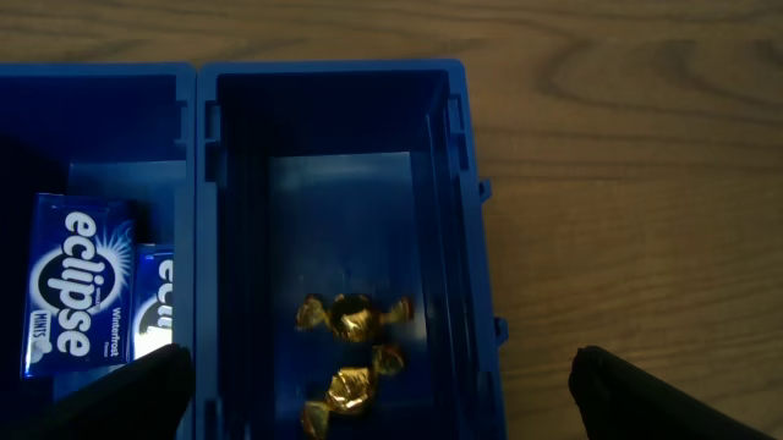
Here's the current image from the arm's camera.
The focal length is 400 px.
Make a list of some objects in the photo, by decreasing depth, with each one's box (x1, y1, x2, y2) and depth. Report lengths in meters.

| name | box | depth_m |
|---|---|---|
| blue plastic bin | [0, 60, 507, 440] | 0.222 |
| gold wrapped candy | [296, 295, 414, 342] | 0.197 |
| gold wrapped candy | [301, 345, 405, 440] | 0.191 |
| blue mint box | [131, 244, 174, 359] | 0.178 |
| blue mint box | [22, 194, 133, 376] | 0.176 |

